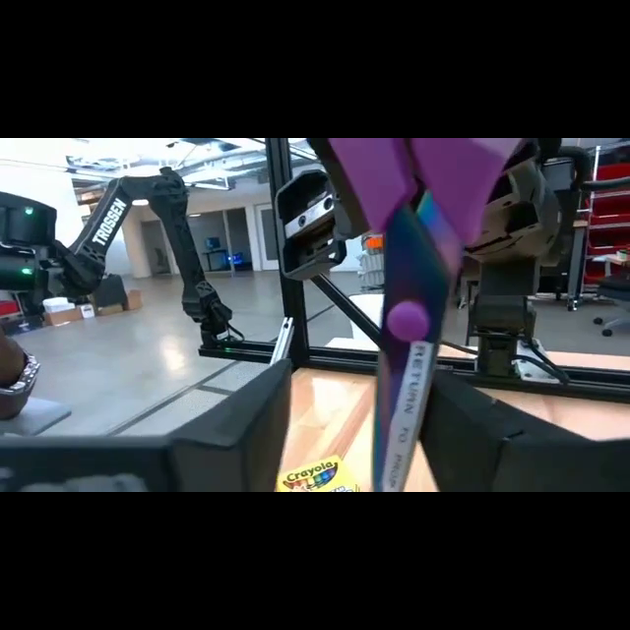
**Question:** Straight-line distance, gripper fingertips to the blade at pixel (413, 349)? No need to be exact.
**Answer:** Roughly 0.04 m.

